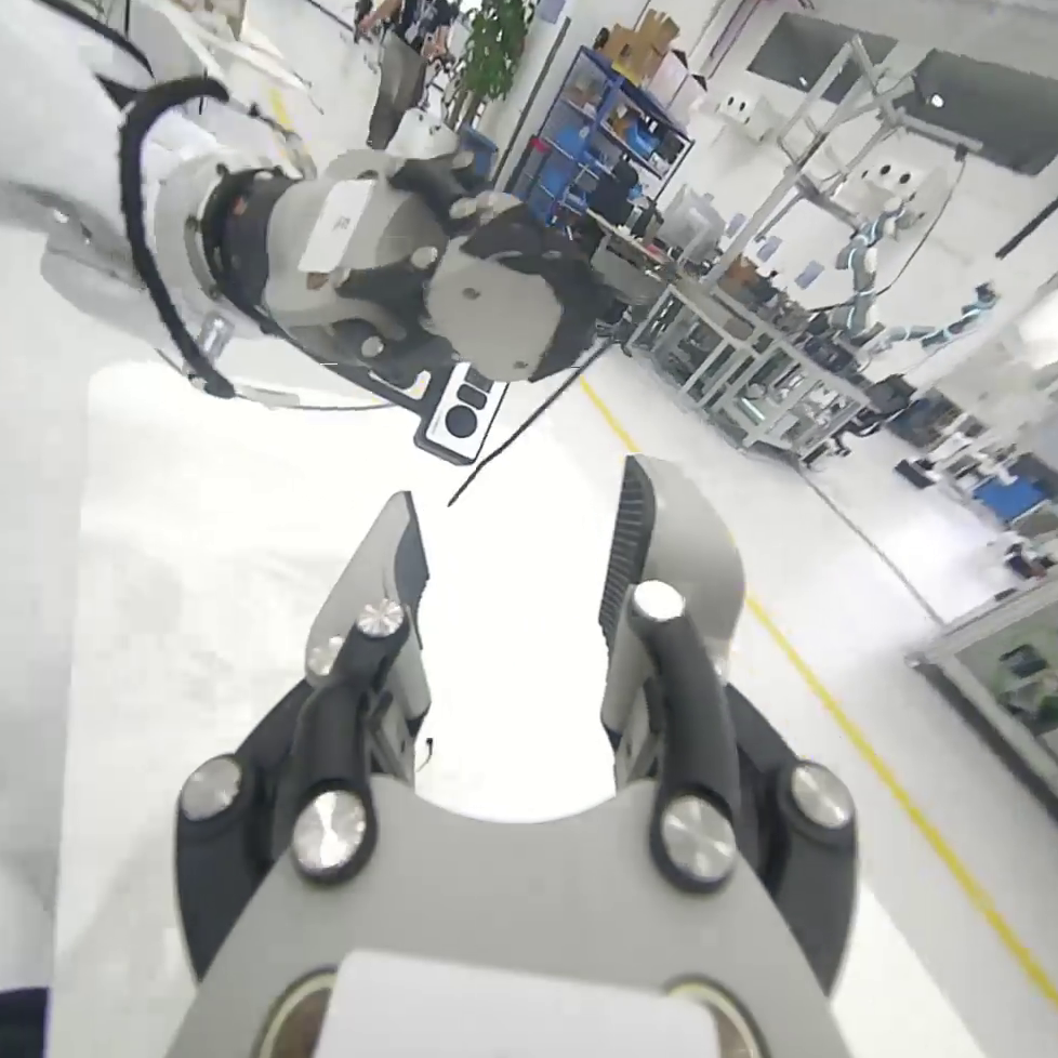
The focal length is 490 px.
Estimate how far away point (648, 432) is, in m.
3.11
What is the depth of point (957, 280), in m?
4.50
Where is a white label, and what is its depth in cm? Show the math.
Location: (411, 1028)
Edge pixels: (323, 1026), (714, 1026)
Apparent size = 714 - 323 = 391 px
Physical size ~ 3.4 cm
Distance from the camera = focal length * physical size / apparent size = 490 * 3.4 / 391 = 4.3 cm
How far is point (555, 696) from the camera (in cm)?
43.8
